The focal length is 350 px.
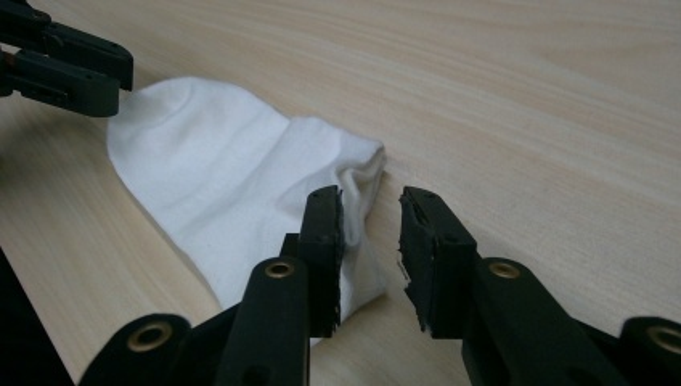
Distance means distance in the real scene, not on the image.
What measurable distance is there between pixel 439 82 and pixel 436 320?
126 mm

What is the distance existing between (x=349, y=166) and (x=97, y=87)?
13.9cm

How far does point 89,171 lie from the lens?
0.20 meters

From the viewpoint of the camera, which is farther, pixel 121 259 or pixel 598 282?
pixel 121 259

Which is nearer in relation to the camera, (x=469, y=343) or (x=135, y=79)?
(x=469, y=343)

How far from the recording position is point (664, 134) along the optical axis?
0.13 metres

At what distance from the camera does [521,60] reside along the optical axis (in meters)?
0.16

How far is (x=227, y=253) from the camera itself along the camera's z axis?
11.2cm

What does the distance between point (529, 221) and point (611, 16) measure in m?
0.11

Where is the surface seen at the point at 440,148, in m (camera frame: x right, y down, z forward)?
(0.044, -0.019, 0.151)

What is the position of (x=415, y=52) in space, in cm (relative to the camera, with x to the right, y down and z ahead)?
(3.9, -7.3, 18.1)

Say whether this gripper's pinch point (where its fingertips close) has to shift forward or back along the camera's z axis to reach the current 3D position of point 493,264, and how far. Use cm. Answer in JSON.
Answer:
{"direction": "back", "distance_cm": 4.1}

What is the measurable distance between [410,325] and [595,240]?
70 mm

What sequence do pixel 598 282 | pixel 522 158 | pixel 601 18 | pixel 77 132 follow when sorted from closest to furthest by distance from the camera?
1. pixel 598 282
2. pixel 522 158
3. pixel 601 18
4. pixel 77 132

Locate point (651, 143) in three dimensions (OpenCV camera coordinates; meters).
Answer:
(0.117, -0.018, 0.130)

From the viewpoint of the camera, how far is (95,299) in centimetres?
16.2

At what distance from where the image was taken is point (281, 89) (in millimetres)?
194

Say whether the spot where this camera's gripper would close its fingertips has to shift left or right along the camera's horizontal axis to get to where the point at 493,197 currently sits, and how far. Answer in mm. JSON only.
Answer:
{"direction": "right", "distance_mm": 51}

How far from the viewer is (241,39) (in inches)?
8.84

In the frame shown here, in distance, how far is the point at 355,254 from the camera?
95 mm

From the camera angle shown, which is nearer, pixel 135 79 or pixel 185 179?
pixel 185 179

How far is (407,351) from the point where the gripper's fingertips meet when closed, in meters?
0.05

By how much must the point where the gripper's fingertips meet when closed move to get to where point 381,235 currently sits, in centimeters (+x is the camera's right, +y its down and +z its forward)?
(0.8, 1.1, 2.8)

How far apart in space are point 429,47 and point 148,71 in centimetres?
18.5

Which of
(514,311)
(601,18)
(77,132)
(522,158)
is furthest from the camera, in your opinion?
(77,132)

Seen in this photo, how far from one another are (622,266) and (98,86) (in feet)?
0.76

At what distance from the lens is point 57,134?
23.2 cm
